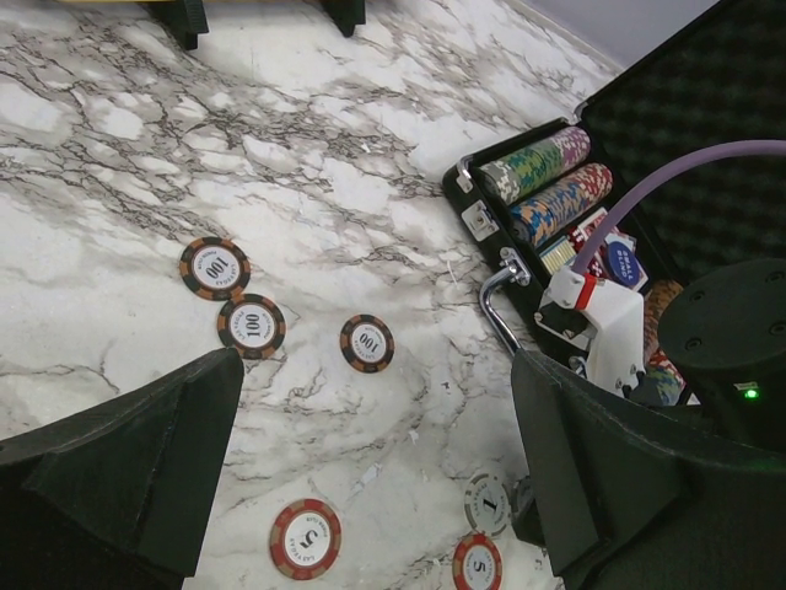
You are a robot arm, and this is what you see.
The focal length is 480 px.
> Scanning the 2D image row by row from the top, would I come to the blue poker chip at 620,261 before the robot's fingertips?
Yes.
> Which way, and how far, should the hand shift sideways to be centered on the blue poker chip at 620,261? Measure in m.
Right: 0.225 m.
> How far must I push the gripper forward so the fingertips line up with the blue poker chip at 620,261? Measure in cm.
24.8 cm.
